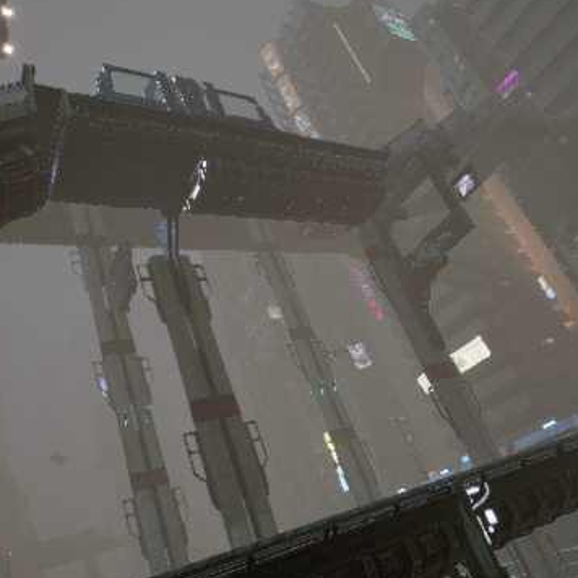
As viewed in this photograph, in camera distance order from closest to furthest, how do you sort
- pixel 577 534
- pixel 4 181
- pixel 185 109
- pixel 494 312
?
pixel 4 181 < pixel 185 109 < pixel 577 534 < pixel 494 312

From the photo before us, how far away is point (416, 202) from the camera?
2169 inches

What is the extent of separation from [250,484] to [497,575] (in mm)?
11161

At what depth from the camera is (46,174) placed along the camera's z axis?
20.3m

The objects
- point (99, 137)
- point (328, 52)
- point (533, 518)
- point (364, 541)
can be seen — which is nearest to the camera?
point (364, 541)

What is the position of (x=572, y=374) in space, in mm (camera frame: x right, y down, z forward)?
(31599, 9721, 58691)

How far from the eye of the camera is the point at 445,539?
40.1ft

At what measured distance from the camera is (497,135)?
48.2 metres

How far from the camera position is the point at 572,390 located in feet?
186

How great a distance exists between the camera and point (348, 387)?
7864cm

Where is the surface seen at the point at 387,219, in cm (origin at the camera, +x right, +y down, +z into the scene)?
(684, -472, 3722)

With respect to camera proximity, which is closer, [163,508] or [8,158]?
[8,158]

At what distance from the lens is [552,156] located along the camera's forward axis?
51490mm

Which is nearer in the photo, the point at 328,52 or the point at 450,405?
the point at 450,405

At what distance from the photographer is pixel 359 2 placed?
76.9 m

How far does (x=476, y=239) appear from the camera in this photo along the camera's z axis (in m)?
65.5

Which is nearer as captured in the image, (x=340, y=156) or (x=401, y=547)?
(x=401, y=547)

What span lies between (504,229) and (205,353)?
58.8 m

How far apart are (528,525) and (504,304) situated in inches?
1930

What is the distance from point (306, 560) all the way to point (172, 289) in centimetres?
1756

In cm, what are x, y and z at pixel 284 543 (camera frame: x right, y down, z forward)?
(-12, 682, 1343)

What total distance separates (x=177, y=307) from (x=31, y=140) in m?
9.41

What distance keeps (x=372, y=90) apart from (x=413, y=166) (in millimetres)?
42528
